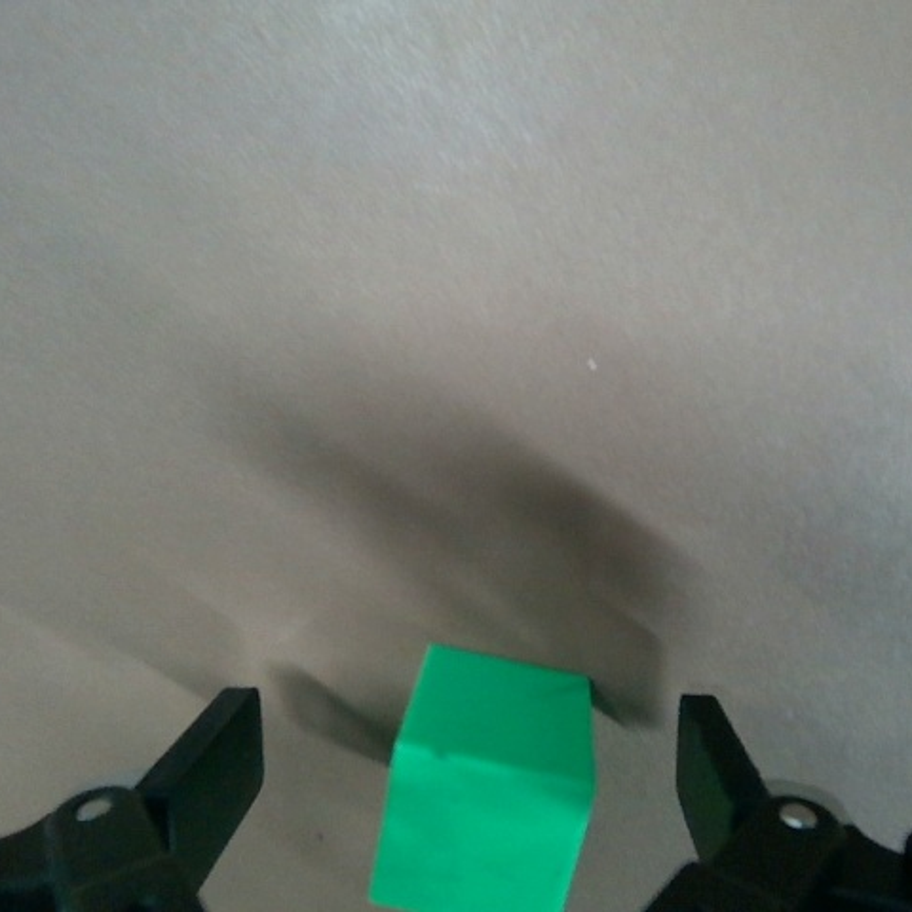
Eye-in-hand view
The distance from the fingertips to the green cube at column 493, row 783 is 5.2 centimeters.
